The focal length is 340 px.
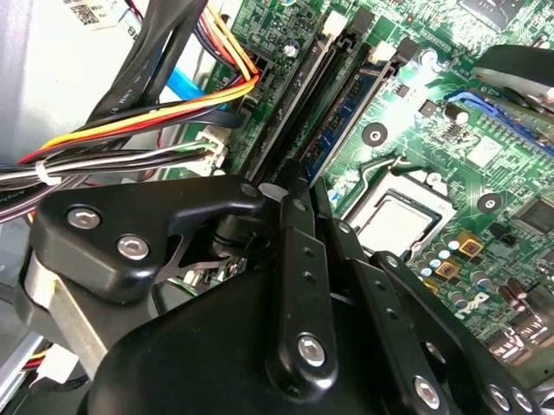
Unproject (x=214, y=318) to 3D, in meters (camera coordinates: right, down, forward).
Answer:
(-0.013, 0.024, 0.071)

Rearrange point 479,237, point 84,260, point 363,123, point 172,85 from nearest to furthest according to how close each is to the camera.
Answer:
point 84,260
point 172,85
point 363,123
point 479,237

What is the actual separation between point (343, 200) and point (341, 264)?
76 millimetres

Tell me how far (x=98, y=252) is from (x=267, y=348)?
0.039 metres

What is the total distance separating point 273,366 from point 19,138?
7.97 inches

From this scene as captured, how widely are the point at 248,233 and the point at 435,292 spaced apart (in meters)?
0.155

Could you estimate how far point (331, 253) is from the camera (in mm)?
117

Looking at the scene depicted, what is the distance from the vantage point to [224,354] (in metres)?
0.065

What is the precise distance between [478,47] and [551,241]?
0.400ft

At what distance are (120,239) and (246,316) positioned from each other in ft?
0.105

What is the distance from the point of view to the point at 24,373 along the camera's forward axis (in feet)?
0.547

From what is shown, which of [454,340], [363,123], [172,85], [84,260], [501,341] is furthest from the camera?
[501,341]

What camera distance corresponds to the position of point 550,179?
172 millimetres

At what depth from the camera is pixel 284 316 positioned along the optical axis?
7.1cm

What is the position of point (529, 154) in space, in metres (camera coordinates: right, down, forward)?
(0.124, -0.025, 0.166)

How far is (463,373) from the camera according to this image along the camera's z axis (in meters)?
0.086

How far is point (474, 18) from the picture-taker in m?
0.137

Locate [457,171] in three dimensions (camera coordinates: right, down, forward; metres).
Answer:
(0.091, -0.017, 0.171)

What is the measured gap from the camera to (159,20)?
0.288ft

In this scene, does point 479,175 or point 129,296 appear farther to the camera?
point 479,175

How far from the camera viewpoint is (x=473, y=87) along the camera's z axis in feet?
0.469

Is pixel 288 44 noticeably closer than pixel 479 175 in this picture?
Yes
